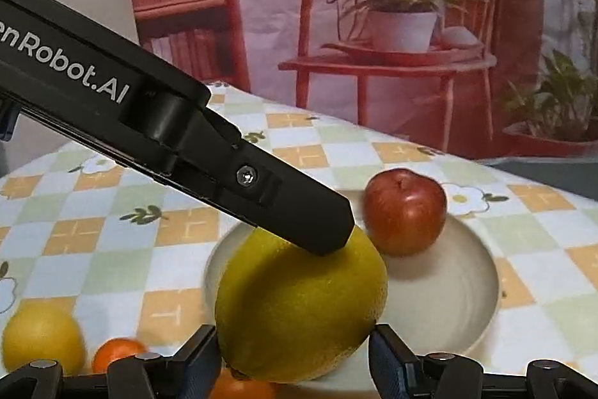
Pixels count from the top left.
Compared with the beige plate at pixel (443, 293), the yellow lemon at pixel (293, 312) sits to the left in the photo.
The answer for where the red apple is vertically in the image relative to the beige plate at pixel (443, 293) is up.
In this picture, the yellow lemon is positioned, with respect to the red apple, to the left.
Sliding the red apple over to the yellow lemon would move it in the image in this vertical direction: down.
the yellow lemon is the destination; in depth from the camera, the red apple goes closer
